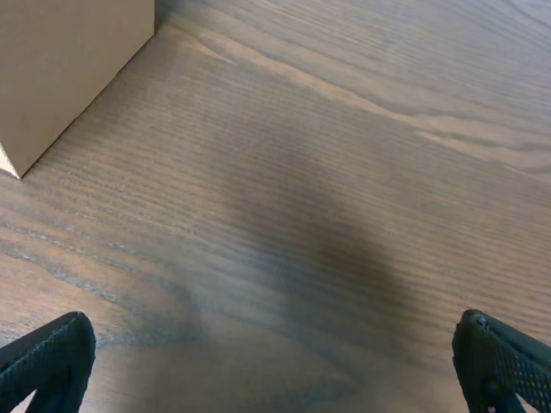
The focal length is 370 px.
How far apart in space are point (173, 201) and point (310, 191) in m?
0.080

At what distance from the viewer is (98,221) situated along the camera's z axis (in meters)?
0.180

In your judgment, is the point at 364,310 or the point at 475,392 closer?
the point at 475,392

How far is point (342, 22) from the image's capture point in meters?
0.319

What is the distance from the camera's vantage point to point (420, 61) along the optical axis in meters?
0.324

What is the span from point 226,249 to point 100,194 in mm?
70

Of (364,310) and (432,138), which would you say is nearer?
(364,310)

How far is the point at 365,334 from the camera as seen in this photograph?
0.191m

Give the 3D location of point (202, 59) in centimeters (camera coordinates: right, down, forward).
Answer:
(-5.0, -10.1, 25.2)

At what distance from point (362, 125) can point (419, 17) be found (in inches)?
6.96

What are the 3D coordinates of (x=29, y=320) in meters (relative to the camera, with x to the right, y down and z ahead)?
(-0.103, 0.048, 0.153)

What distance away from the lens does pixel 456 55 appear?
1.129 feet

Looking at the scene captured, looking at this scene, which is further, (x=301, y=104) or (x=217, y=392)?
(x=301, y=104)

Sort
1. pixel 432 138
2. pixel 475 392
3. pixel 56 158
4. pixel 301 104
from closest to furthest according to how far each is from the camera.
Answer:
pixel 475 392 < pixel 56 158 < pixel 301 104 < pixel 432 138

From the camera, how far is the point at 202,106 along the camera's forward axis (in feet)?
0.763

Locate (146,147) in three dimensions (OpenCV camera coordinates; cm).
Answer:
(-7.2, -3.3, 20.7)

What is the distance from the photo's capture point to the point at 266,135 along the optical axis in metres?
0.235

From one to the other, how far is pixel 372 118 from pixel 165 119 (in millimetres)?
145

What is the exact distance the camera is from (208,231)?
194 millimetres

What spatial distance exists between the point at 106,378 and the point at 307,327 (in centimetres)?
9.2

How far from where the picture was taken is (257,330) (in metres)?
0.177

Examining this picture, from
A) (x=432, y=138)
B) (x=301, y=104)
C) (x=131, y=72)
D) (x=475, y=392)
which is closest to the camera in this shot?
(x=475, y=392)

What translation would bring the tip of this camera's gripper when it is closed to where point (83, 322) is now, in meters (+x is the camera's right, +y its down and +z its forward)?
(-0.048, -0.005, -0.001)

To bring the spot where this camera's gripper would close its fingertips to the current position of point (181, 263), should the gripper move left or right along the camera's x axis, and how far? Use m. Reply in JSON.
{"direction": "left", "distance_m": 0.044}

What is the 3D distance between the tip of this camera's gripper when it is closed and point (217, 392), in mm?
83

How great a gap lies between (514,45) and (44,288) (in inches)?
18.29

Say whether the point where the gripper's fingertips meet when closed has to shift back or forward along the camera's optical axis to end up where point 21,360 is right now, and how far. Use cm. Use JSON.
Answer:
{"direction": "back", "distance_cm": 2.3}
